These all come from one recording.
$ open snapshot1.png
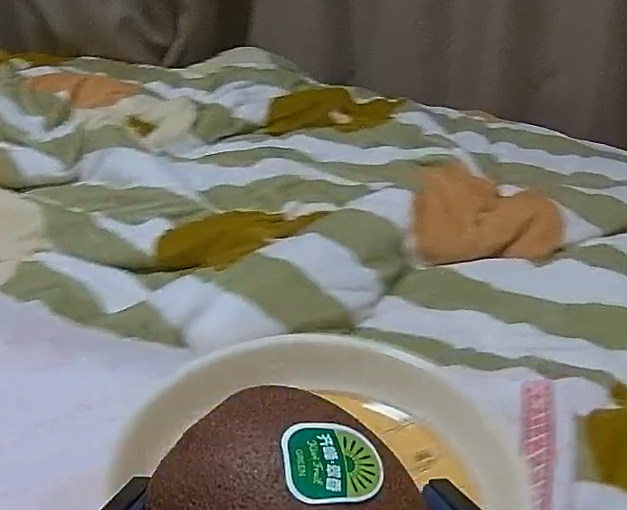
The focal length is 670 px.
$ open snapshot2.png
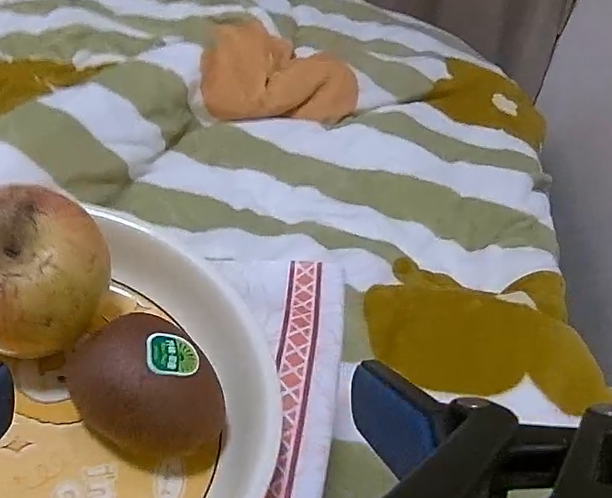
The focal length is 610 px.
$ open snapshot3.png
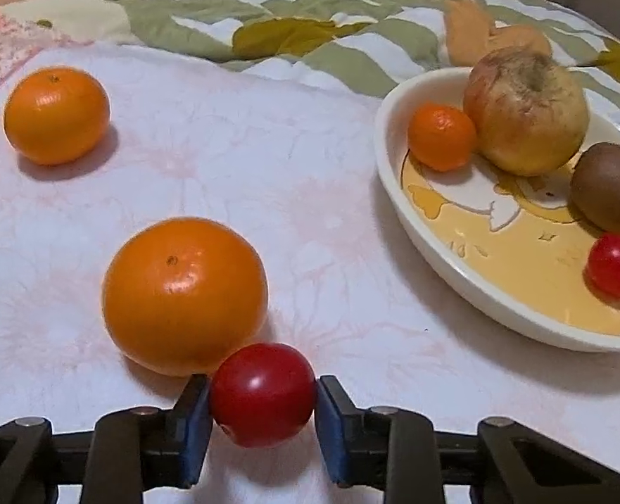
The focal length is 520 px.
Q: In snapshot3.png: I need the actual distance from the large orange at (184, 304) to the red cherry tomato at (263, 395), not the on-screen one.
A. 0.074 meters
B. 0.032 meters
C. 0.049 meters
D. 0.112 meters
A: C
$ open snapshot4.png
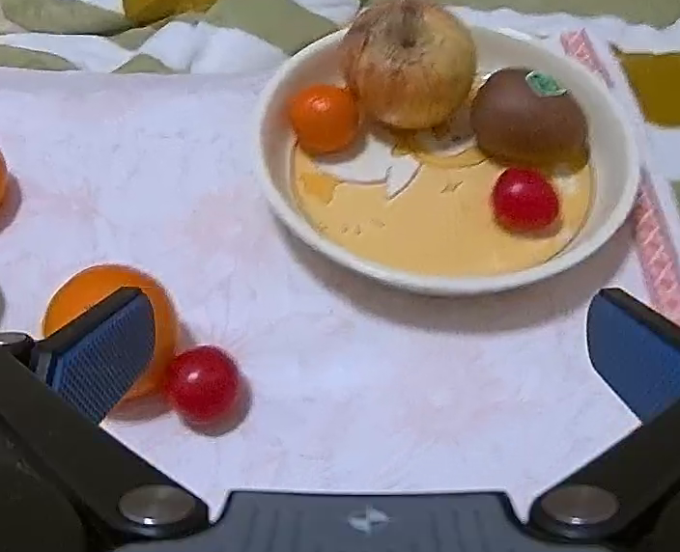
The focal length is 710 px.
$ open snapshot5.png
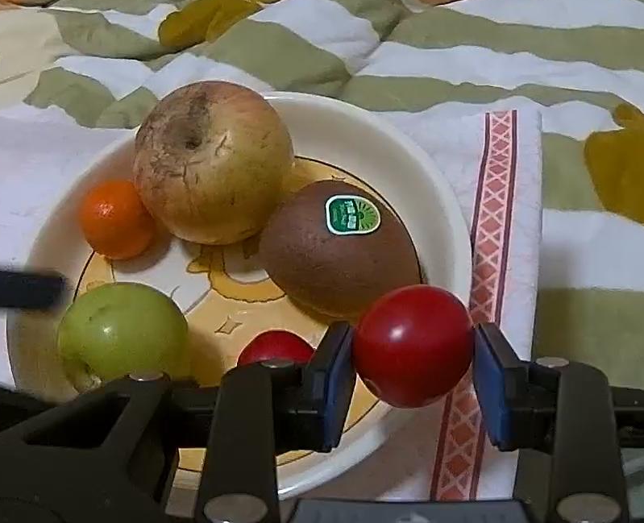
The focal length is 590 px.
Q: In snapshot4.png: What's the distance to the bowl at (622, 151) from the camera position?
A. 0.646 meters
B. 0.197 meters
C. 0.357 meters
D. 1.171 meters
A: C
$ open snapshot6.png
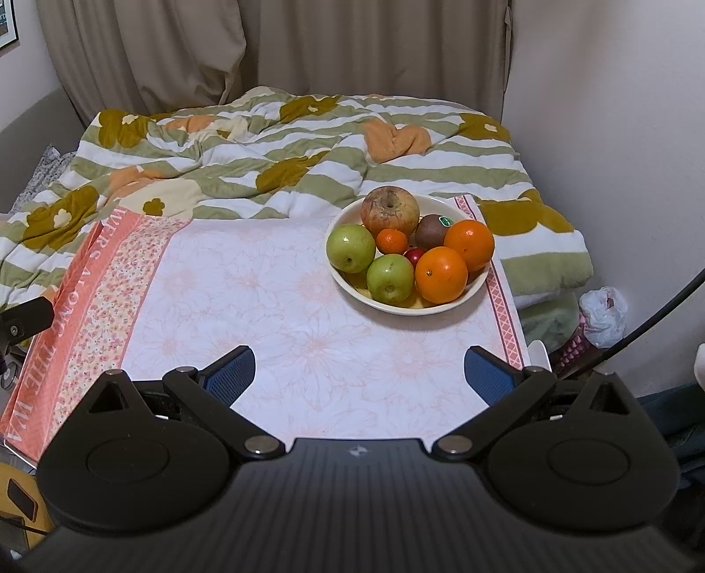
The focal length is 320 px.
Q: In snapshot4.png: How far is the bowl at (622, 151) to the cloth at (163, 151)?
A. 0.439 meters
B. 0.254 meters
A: B
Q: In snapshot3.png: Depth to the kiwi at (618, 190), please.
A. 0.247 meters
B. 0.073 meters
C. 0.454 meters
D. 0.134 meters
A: A
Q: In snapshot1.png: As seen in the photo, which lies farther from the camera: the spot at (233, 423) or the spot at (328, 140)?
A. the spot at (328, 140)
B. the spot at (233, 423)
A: A
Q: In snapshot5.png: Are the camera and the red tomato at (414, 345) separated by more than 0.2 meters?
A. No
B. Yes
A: A
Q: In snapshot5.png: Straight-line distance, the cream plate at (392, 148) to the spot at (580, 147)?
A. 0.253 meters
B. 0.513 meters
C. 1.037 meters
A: A
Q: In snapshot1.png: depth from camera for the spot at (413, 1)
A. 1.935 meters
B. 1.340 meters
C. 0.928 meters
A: B
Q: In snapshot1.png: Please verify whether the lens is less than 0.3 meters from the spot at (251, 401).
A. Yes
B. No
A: A
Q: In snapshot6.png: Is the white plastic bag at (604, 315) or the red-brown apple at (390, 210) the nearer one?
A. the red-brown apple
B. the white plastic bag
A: A
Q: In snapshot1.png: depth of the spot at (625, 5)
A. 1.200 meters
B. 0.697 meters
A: A
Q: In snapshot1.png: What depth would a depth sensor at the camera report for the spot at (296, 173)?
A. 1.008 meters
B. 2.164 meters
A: A
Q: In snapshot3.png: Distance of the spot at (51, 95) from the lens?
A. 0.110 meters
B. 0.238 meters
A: B
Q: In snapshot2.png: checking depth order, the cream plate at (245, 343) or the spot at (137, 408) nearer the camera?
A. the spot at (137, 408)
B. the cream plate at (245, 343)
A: A
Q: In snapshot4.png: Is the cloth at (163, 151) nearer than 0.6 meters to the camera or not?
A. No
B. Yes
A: B
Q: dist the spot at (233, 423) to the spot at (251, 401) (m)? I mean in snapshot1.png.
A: 0.008 meters
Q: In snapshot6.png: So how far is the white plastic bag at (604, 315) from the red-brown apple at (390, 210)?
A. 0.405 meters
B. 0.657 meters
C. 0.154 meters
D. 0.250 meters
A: B
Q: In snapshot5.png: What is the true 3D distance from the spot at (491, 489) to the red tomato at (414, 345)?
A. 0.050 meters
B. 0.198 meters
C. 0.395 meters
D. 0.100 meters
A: D
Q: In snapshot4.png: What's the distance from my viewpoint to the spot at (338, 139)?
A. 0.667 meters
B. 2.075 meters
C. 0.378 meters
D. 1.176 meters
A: C
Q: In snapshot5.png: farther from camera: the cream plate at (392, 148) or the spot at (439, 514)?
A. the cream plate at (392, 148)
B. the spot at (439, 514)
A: A
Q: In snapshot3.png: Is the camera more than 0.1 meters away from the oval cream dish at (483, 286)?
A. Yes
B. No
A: A
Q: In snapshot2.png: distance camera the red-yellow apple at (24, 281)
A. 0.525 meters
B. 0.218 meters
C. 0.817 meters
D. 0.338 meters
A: B
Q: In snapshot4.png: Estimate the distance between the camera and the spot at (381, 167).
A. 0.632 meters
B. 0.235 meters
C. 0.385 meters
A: C
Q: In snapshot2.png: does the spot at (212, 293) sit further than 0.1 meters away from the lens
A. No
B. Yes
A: B
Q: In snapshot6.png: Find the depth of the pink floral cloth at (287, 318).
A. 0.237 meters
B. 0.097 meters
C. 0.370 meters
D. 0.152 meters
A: C
